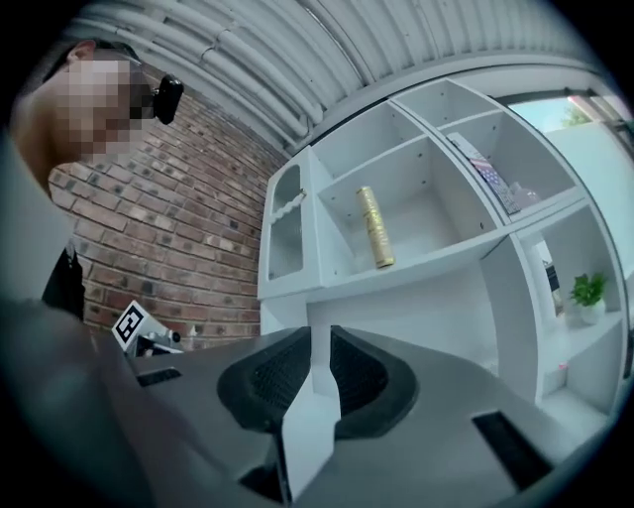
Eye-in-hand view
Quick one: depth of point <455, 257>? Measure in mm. 244mm
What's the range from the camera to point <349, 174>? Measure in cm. 42.9cm
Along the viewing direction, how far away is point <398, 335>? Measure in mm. 468mm
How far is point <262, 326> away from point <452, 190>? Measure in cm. 73.8cm
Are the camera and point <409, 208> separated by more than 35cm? yes
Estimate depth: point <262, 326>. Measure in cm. 48.5cm
